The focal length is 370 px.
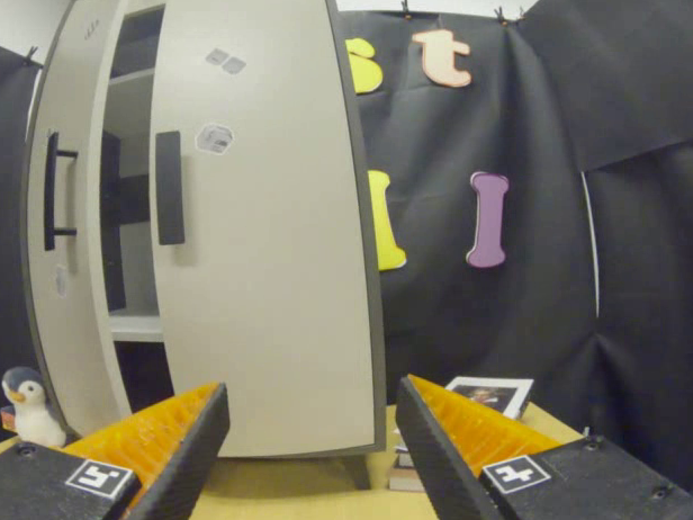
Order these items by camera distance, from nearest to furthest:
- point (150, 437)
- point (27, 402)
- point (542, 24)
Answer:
point (150, 437) → point (27, 402) → point (542, 24)

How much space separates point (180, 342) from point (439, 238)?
0.745m

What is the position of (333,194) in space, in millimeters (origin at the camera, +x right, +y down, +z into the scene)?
(-15, -90, 428)

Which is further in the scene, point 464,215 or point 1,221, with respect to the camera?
point 464,215

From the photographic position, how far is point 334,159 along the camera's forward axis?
16.80 inches

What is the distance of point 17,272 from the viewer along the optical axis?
0.547 metres

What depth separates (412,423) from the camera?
0.125 m

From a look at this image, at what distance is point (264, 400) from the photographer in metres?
0.424

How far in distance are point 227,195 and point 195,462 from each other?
367 millimetres

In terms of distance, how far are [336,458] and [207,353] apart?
1.231 ft

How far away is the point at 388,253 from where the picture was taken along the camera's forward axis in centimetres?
95.2

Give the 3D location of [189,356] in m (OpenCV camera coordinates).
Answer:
(-0.193, 0.139, 0.405)

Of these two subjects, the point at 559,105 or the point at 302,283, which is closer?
the point at 302,283

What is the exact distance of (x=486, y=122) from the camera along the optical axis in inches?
38.06

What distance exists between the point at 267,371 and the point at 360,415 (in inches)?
5.72

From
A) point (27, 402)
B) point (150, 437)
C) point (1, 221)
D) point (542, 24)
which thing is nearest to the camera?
point (150, 437)

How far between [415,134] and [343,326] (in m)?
0.748

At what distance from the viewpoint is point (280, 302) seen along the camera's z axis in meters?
0.423

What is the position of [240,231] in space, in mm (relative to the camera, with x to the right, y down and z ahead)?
(-125, -38, 411)

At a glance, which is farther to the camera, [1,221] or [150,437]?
[1,221]

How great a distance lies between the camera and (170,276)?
15.71 inches

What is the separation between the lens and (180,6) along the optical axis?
1.352ft

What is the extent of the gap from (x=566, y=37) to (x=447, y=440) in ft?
4.232
